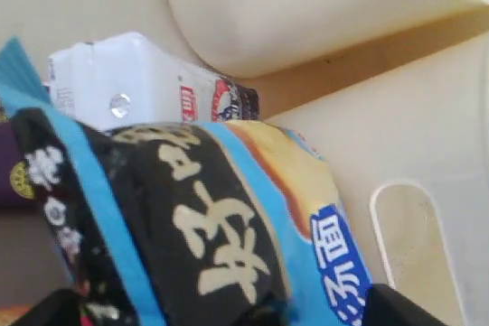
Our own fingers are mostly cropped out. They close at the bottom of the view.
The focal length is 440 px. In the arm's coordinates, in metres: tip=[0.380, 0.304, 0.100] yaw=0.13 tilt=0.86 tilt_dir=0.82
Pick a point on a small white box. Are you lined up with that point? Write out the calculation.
Small white box: at (119, 81)
Spot straight below the gripper: (224, 317)
Gap right in the picture ≈ -0.016 m
Gap up in the picture ≈ 0.073 m
Picture right, in the arm's axes = (cos(yaw), sin(yaw)) = (cos(0.13), sin(0.13)) = (0.992, 0.130)
Picture up, in the arm's axes = (-sin(yaw), cos(yaw)) = (-0.130, 0.992)
Move = gap right × picture right + gap up × picture up = -0.016 × (0.992, 0.130) + 0.073 × (-0.130, 0.992) = (-0.025, 0.070) m
Target = tip + move = (0.380, 0.304) + (-0.025, 0.070) = (0.355, 0.374) m
Length of the move = √((-0.025)² + 0.070²) = 0.074 m
Lined up (within 0.02 m)? 0.074 ≥ 0.02, so no
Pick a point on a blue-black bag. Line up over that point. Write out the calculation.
Blue-black bag: at (210, 253)
Spot straight below the gripper: (224, 317)
Gap right in the picture ≈ -0.024 m
Gap up in the picture ≈ 0.016 m
Picture right, in the arm's axes = (cos(yaw), sin(yaw)) = (cos(0.13), sin(0.13)) = (0.992, 0.130)
Picture up, in the arm's axes = (-sin(yaw), cos(yaw)) = (-0.130, 0.992)
Move = gap right × picture right + gap up × picture up = -0.024 × (0.992, 0.130) + 0.016 × (-0.130, 0.992) = (-0.026, 0.013) m
Target = tip + move = (0.380, 0.304) + (-0.026, 0.013) = (0.354, 0.317) m
Length of the move = √((-0.026)² + 0.013²) = 0.029 m
Lined up to begin with (within 0.02 m)? 0.029 ≥ 0.02, so no
